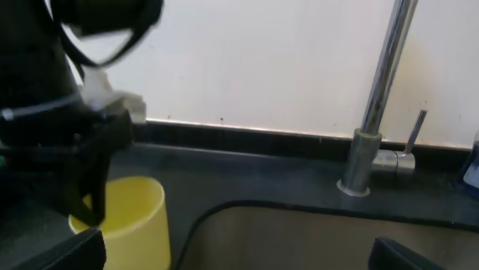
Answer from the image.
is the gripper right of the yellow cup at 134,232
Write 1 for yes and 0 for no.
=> 1
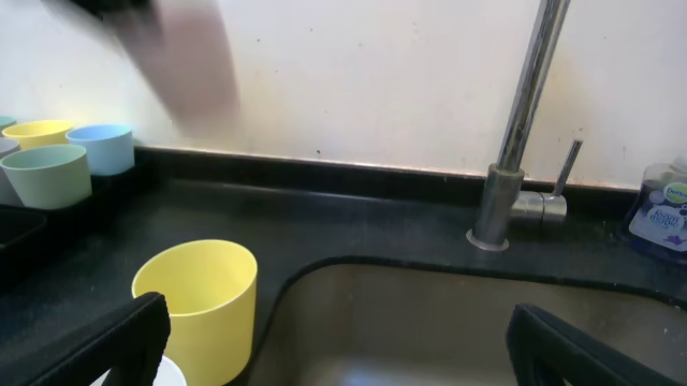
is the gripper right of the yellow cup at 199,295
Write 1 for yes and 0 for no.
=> 1
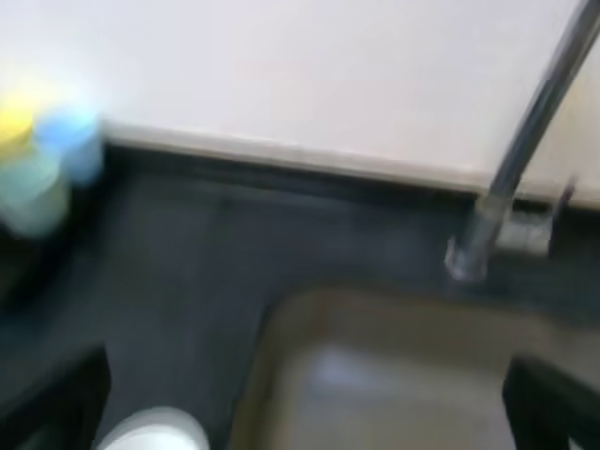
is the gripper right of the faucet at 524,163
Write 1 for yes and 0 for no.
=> 0
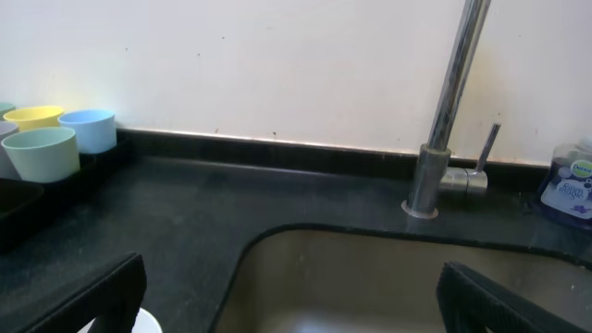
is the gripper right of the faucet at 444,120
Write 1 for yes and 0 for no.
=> 0
